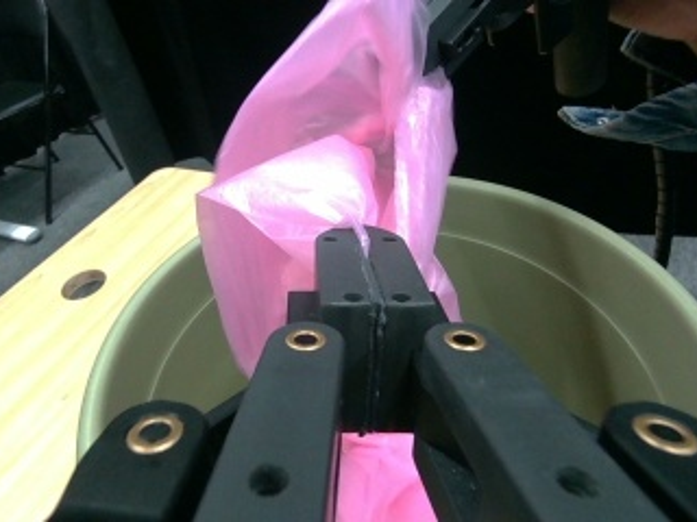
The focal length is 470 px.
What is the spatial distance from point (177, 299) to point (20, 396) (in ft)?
0.98

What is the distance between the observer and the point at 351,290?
8.6 centimetres

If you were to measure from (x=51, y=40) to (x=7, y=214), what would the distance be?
0.73 meters

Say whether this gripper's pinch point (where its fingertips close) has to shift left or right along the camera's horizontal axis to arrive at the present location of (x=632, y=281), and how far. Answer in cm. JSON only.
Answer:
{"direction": "right", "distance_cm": 10.8}

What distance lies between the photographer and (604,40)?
227mm

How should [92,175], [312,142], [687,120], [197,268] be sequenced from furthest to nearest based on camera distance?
[92,175] → [687,120] → [197,268] → [312,142]

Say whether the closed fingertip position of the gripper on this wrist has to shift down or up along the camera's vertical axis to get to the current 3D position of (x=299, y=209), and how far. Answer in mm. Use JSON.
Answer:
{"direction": "up", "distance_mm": 22}

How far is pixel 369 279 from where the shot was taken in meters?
0.09

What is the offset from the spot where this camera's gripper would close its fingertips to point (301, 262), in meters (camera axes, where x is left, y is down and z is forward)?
(0.015, -0.007, 0.011)

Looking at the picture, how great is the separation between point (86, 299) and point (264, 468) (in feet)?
1.70

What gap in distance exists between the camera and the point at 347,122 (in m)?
0.16

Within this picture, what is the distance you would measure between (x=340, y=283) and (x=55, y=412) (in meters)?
0.41

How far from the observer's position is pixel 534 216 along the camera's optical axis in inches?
8.79

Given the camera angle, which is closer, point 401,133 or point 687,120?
point 401,133

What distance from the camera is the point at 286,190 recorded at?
0.437 feet

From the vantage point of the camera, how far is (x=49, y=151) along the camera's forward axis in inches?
72.89

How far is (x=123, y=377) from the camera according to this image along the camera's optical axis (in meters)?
0.17

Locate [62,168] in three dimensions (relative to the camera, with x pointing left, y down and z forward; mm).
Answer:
(1358, -439, 2147)

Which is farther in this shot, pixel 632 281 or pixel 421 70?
pixel 632 281

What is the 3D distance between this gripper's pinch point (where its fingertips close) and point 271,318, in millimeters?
38

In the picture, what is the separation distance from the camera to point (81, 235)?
58.2 cm

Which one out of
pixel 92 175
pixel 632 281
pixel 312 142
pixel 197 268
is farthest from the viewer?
pixel 92 175

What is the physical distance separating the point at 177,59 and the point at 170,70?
5.2 cm

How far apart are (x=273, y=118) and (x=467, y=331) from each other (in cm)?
10.7

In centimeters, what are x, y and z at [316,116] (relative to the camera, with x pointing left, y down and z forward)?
(1.1, -4.8, 15.6)

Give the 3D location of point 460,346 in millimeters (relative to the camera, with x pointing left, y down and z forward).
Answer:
(-17, 13, 73)

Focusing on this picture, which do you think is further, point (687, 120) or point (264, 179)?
point (687, 120)
